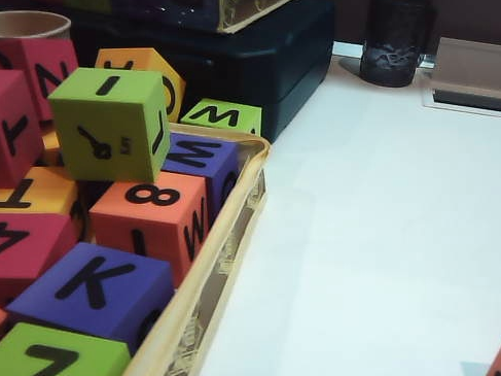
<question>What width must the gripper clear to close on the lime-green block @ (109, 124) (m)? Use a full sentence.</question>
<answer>From the image, the width of the lime-green block @ (109, 124) is estimated at 0.066 m.</answer>
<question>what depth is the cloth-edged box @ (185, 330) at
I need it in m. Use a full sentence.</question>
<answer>The estimated depth of the cloth-edged box @ (185, 330) from the camera is 0.212 m.</answer>
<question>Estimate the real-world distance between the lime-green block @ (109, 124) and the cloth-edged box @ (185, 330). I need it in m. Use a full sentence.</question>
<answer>The segment joining the lime-green block @ (109, 124) and the cloth-edged box @ (185, 330) has a length of 0.125 m.</answer>
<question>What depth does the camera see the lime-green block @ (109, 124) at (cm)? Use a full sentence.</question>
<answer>The lime-green block @ (109, 124) lies at roughly 25.7 cm from the camera.</answer>
